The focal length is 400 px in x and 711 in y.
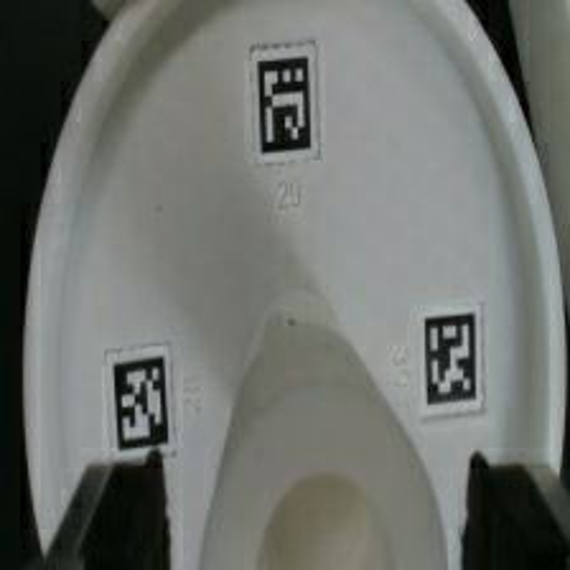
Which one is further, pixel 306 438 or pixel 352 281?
pixel 352 281

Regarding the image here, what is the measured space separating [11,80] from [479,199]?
18.3cm

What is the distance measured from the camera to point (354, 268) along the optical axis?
0.157 meters

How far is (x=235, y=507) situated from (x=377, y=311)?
0.324ft

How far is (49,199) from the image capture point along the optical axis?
0.143 m

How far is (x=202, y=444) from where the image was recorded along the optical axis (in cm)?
16.1

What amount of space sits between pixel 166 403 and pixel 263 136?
7.0 cm

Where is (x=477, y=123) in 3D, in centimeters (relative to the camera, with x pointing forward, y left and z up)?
(15.2, -7.1, 3.3)

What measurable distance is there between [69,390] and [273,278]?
7.9 cm

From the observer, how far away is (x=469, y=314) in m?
0.158

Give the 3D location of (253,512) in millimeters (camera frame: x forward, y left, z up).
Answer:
(72, 6, -23)

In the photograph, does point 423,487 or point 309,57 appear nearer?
point 423,487

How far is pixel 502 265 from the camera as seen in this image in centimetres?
15.7

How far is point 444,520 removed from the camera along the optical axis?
0.165 m

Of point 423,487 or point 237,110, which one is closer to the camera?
point 423,487

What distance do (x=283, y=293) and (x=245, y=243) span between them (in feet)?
0.061

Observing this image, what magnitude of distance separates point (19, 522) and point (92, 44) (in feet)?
0.370

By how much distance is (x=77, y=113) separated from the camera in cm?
14.3

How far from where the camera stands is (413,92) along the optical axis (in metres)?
0.153

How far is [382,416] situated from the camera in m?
0.074

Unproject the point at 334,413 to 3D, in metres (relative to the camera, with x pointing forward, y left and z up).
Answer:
(0.073, -0.008, -0.014)
